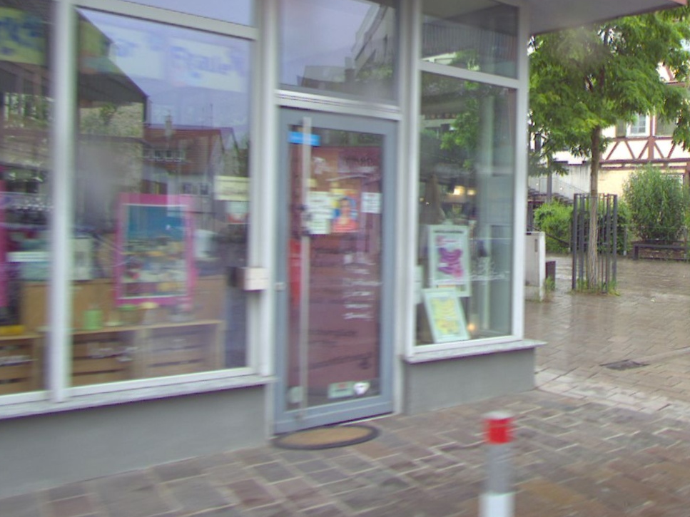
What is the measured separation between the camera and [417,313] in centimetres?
615

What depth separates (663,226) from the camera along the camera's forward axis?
24.1 meters

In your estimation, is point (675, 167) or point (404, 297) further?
point (675, 167)

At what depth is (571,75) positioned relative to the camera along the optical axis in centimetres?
1182

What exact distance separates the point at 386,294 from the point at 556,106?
7443mm

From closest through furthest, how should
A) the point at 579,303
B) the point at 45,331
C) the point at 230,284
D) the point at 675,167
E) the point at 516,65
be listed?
the point at 45,331, the point at 230,284, the point at 516,65, the point at 579,303, the point at 675,167

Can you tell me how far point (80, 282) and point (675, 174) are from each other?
27.3m

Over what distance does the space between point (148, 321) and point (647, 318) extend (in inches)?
287

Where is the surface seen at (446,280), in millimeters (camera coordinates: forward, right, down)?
(5678, 822, 173)

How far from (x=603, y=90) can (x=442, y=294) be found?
325 inches

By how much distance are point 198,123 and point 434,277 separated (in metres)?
2.32

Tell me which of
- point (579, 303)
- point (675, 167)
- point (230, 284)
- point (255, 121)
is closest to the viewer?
point (255, 121)

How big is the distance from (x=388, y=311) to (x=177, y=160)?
73.0 inches

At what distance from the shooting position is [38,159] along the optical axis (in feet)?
13.4

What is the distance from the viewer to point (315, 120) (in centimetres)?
496

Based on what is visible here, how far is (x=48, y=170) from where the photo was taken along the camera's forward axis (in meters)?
4.16

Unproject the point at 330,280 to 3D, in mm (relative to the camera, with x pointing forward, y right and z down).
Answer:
(6150, -112, 180)

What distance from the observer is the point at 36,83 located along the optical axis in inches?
174

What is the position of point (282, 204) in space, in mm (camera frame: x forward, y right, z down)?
(4872, -409, -354)

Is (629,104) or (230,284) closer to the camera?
(230,284)

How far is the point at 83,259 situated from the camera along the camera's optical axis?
4487 mm

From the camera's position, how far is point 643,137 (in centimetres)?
2779

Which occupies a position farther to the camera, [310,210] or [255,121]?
[310,210]
